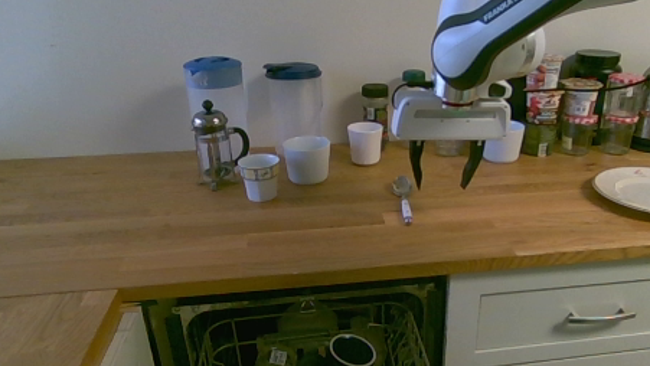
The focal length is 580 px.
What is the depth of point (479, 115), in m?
0.964
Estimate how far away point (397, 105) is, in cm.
94.5
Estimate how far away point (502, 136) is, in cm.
98.7
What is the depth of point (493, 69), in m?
0.778
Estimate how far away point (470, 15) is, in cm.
74.3
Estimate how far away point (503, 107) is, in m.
0.953
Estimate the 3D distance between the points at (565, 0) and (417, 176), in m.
0.422
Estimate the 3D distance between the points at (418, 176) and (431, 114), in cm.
11.6
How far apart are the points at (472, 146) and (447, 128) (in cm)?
6.1
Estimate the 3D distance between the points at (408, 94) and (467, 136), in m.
0.127
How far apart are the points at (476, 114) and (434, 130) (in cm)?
7.5
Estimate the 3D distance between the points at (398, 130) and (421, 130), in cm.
3.9
